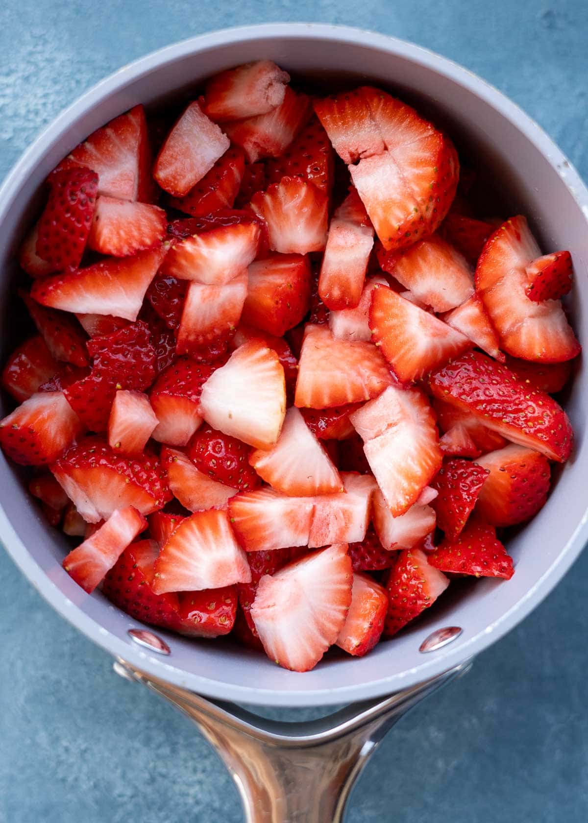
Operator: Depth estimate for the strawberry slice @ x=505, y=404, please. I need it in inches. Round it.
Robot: Roughly 12 inches.
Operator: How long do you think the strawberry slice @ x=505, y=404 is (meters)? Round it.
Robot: It's 0.04 meters long.
